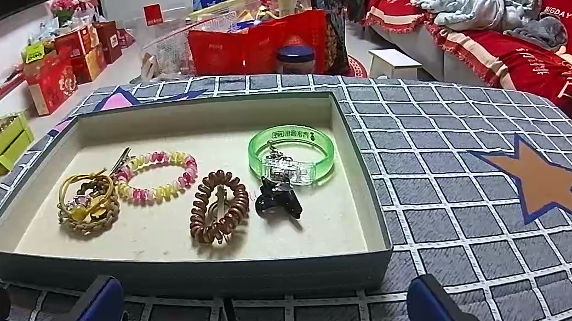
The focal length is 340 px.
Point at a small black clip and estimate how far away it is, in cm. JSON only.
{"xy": [274, 193], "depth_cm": 24.1}
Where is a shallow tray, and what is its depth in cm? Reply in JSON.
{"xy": [341, 235], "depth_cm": 22.8}
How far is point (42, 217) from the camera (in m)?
0.261
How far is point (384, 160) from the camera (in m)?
0.296
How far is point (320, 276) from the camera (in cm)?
18.0
